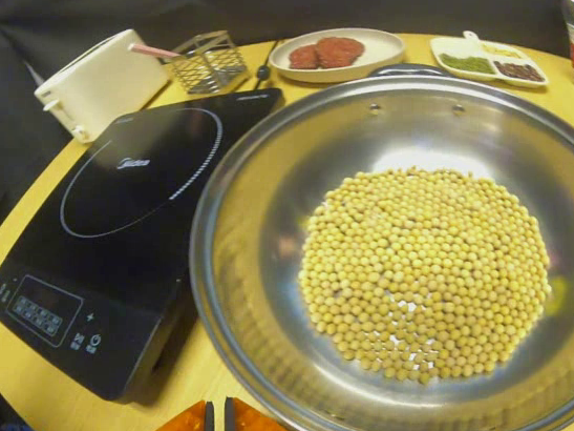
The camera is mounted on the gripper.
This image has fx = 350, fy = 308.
(1) Which one is closer up, the point at (471, 241) or the point at (194, 45)?
Solution: point at (471, 241)
(2) Find which of the point at (41, 308) and the point at (19, 95) lies farther from the camera.
Solution: point at (19, 95)
(3) Give me the range from the camera to the point at (349, 46). Use cm.
Solution: 45.7
(4) the depth at the point at (432, 398) in cm?
Solution: 13.8
(5) How far is it from the point at (19, 95) over to the point at (194, 45) in cm?
Solution: 58.5
(6) How far does the camera sit from the point at (425, 296) in cm?
Solution: 18.2
